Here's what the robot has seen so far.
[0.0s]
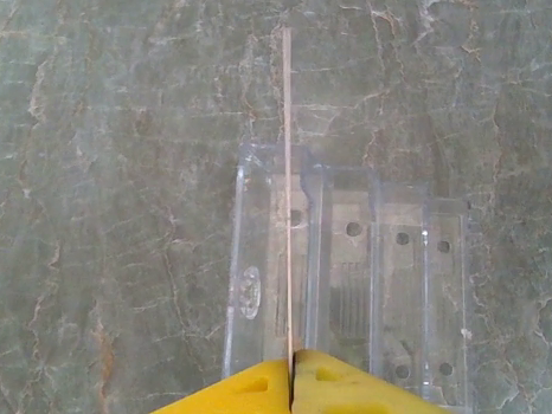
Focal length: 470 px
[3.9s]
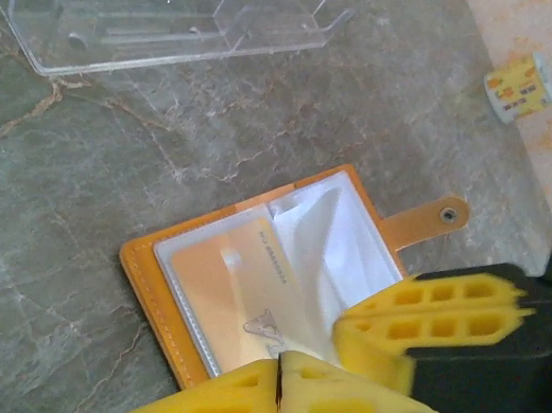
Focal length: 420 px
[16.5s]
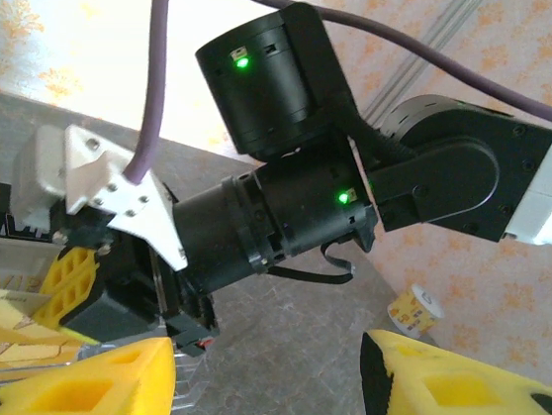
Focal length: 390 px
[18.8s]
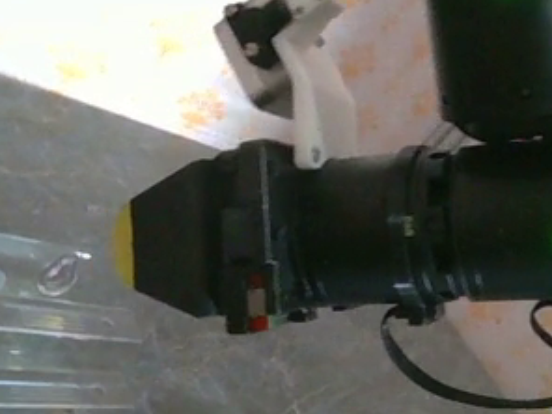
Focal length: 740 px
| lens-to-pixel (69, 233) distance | 0.534 m |
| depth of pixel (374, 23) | 0.797 m |
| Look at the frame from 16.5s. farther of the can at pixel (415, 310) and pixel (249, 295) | the can at pixel (415, 310) |
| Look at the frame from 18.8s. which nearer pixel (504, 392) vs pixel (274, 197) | pixel (274, 197) |
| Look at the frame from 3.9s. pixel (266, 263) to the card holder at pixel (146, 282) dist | 0.054 m |
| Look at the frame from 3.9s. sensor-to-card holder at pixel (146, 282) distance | 0.142 m |
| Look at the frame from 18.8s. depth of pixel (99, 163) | 0.634 m |
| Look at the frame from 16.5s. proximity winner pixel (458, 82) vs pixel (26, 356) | pixel (26, 356) |
